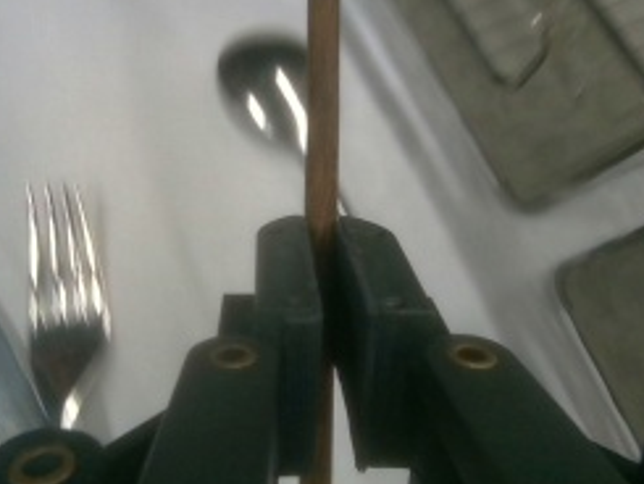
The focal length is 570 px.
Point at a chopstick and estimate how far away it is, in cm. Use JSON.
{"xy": [322, 148], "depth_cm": 8.6}
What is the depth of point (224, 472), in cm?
5.0
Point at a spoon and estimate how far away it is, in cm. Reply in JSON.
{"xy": [261, 67], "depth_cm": 20.9}
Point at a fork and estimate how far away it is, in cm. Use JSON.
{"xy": [67, 306], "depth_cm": 17.9}
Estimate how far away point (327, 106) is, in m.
0.085
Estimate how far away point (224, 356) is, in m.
0.068
